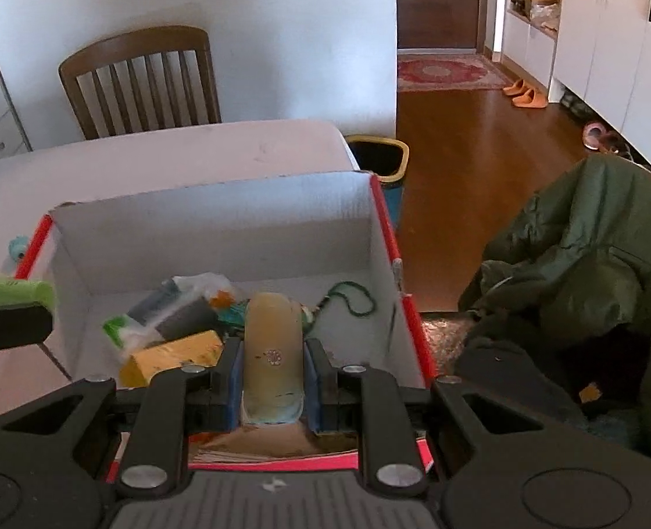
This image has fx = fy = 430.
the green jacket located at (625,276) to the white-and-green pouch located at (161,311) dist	20.9 inches
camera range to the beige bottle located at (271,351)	5.4 inches
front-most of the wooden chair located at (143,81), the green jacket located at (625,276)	the green jacket
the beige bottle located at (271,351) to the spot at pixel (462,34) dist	124.1 inches
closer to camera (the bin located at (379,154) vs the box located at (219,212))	the box
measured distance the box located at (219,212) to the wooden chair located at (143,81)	39.3 inches
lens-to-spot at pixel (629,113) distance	60.8 inches
